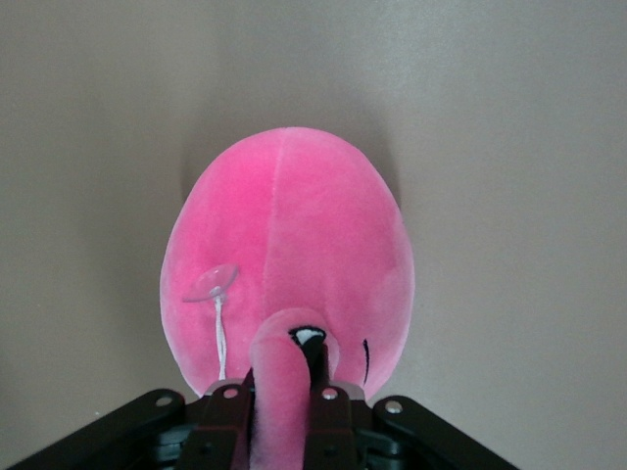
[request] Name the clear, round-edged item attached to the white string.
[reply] A suction cup
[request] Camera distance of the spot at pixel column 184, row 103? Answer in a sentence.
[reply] That's 0.259 m.
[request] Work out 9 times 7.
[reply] 63
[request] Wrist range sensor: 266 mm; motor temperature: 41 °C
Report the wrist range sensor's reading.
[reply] The wrist range sensor reads 266 mm.
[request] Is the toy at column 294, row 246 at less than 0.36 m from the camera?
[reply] yes
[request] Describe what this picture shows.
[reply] A black robotic gripper is in front of a pink plush toy with a clear suction cup on a white string, against a plain grey surface.
